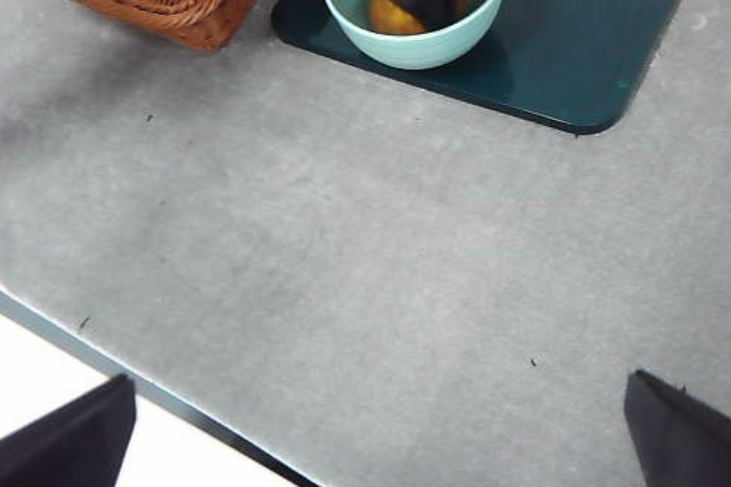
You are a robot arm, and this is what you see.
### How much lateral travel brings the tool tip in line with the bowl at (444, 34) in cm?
Right: 3.8 centimeters

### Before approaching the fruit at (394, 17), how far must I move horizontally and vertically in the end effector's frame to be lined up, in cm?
Right: 0.9 centimeters, up: 4.6 centimeters

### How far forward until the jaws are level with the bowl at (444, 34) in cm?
Roughly 30.5 centimeters

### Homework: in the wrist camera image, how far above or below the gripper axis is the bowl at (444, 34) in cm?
Up: 3.9 centimeters

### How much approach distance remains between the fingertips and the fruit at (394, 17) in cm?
Roughly 34.7 centimeters

